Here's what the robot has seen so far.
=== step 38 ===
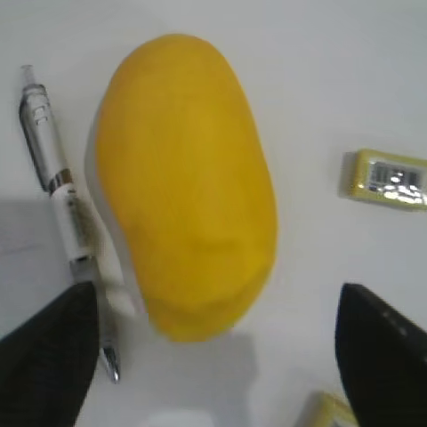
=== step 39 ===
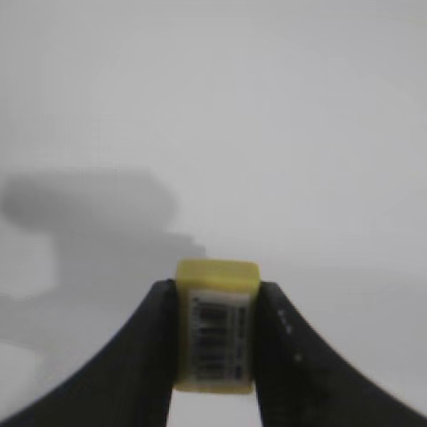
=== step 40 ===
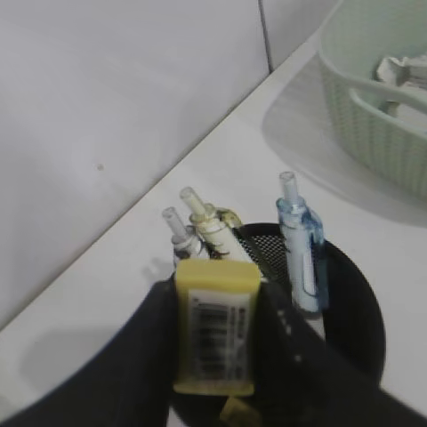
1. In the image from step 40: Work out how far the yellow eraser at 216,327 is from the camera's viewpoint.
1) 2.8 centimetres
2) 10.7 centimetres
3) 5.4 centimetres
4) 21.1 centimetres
2) 10.7 centimetres
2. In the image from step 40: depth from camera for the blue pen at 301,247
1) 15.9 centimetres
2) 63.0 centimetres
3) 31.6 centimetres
1) 15.9 centimetres
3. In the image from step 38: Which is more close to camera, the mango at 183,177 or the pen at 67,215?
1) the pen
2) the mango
2) the mango
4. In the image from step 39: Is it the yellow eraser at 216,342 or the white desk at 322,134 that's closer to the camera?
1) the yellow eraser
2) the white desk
1) the yellow eraser
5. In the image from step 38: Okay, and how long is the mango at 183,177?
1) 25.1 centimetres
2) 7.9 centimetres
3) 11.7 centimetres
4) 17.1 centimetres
3) 11.7 centimetres
